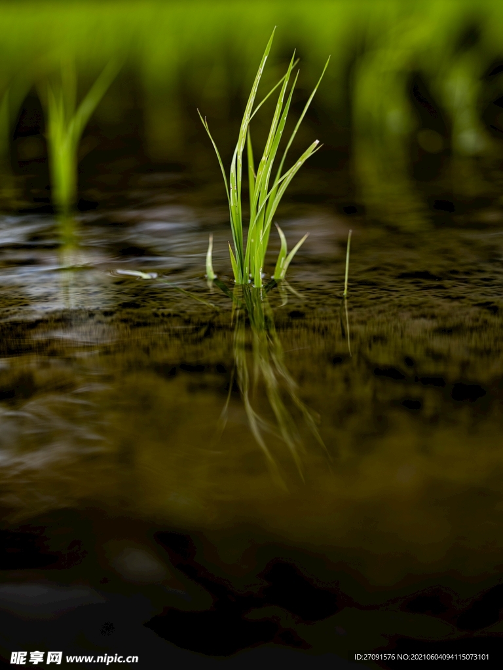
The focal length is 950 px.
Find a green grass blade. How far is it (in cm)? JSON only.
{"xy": [240, 161], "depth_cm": 67.8}
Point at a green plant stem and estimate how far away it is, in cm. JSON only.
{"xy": [347, 263], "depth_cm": 63.7}
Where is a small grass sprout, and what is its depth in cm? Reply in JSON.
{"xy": [262, 178], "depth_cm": 67.5}
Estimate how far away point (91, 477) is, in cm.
49.4
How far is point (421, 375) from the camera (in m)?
0.560
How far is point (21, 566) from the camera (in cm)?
45.6
